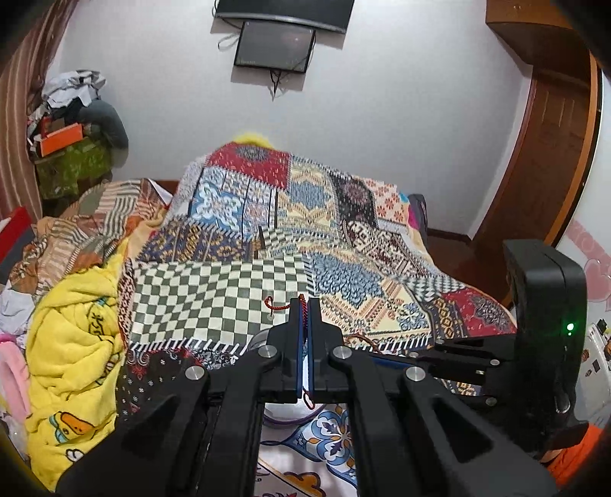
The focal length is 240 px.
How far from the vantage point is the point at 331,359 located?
75 mm

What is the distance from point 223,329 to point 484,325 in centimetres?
40.0

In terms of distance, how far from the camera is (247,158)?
2.052ft

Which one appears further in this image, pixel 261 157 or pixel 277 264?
pixel 261 157

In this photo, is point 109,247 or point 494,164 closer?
point 109,247

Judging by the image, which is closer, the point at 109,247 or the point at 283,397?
the point at 283,397

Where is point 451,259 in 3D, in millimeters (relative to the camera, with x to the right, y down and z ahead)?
(1214, 108, 1708)

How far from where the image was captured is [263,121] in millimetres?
1201

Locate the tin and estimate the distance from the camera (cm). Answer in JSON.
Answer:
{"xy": [283, 419], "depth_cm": 15.9}

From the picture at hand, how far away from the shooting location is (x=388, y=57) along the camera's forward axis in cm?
99.8

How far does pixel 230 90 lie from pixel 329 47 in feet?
1.983

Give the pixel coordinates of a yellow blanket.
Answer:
(73, 344)

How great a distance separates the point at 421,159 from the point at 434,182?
0.237m

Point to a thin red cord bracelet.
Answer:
(269, 305)

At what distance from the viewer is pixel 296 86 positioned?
1.094m

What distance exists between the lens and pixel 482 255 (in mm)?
1694

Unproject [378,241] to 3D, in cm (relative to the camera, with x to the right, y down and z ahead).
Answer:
(19.8, -1.5, 63.0)

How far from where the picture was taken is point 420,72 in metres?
1.051

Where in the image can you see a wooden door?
(550,153)

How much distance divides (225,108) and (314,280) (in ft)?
4.098

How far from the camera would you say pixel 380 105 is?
119.7 centimetres
